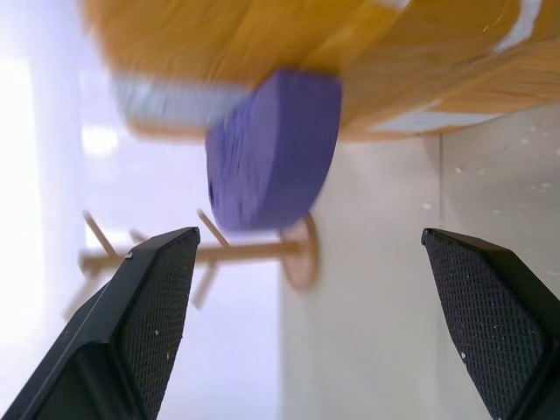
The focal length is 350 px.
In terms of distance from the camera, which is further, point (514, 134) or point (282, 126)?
point (514, 134)

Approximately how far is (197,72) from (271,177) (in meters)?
0.031

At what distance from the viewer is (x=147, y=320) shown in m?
0.070

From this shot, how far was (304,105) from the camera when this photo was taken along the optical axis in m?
0.081

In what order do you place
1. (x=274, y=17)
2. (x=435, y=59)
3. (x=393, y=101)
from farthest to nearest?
(x=393, y=101), (x=435, y=59), (x=274, y=17)

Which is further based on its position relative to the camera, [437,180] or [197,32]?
[437,180]

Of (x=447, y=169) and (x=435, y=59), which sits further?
(x=447, y=169)

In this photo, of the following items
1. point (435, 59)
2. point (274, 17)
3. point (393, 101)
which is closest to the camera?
point (274, 17)

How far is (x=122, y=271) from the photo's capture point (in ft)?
0.231

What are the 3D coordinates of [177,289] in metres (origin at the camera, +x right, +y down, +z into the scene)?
(-0.025, 0.019, 0.087)

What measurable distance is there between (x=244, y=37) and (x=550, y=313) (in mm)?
78

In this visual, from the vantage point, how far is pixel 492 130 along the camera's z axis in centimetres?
19.2

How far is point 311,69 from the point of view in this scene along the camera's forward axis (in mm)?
81

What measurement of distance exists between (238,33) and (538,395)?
0.087 meters

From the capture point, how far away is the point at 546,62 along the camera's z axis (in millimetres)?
99

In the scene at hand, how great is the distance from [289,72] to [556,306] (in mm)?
72

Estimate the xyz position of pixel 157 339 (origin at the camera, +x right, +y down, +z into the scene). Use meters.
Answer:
(-0.026, 0.027, 0.073)

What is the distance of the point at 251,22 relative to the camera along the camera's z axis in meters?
0.063

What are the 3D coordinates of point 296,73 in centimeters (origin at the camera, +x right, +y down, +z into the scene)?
(0.4, -3.2, 7.9)

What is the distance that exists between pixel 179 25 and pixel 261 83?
26mm

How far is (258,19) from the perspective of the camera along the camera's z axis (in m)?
0.062

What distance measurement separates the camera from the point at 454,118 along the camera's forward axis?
0.541ft

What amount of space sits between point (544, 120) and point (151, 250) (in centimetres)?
18.7
